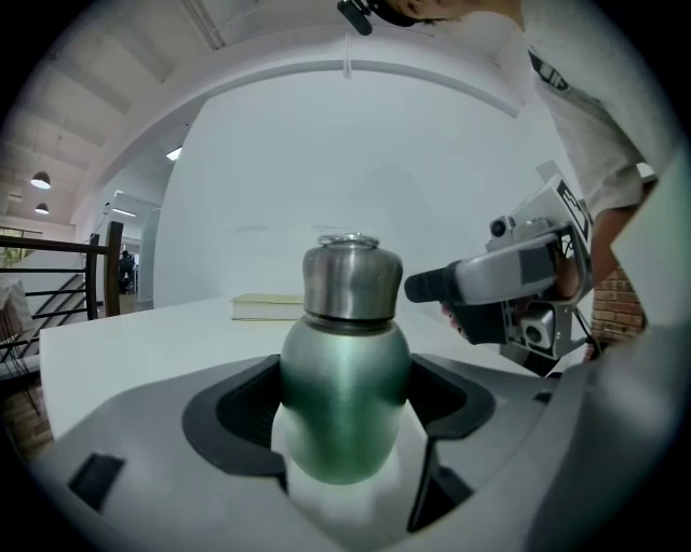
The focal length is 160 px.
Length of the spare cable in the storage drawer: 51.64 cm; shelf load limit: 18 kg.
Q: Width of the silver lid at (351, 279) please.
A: It's about 2.1 in across.
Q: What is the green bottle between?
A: The gripper's two black-padded jaws
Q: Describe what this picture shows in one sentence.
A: A gripper holds a green bottle with a silver top at a white table, while a person on the right holds another gripper-like device and a book-like object lies behind the bottle.
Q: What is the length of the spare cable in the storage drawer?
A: The spare cable in the storage drawer is 51.64 cm long.
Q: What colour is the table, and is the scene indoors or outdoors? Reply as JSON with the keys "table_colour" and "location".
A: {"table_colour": "white", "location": "indoors"}
